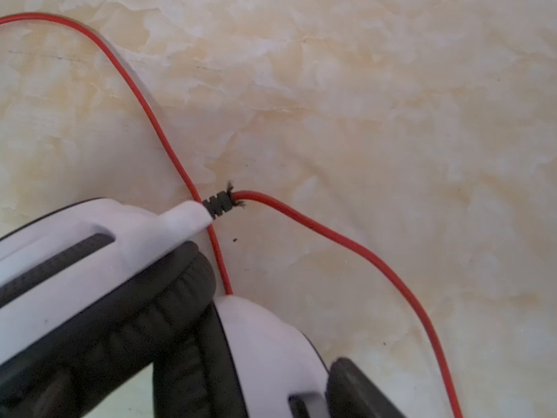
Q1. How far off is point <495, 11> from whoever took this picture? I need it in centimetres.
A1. About 24.2 centimetres.

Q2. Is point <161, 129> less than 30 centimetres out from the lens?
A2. Yes.

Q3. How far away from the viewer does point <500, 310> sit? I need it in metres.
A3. About 0.212 metres.

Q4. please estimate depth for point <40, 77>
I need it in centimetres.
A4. About 17.4 centimetres.

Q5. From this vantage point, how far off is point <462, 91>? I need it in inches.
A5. About 9.0 inches.

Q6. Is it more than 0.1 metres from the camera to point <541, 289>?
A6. Yes.

